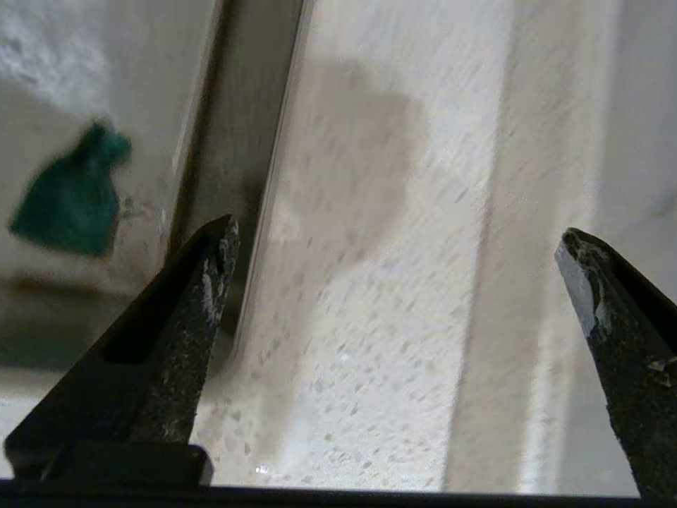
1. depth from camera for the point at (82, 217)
336 millimeters
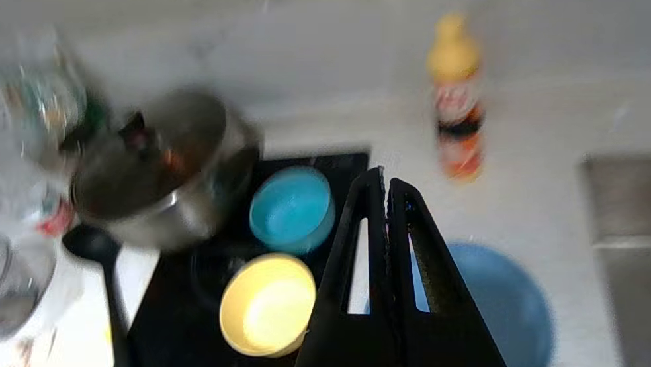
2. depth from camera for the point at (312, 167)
698 millimeters
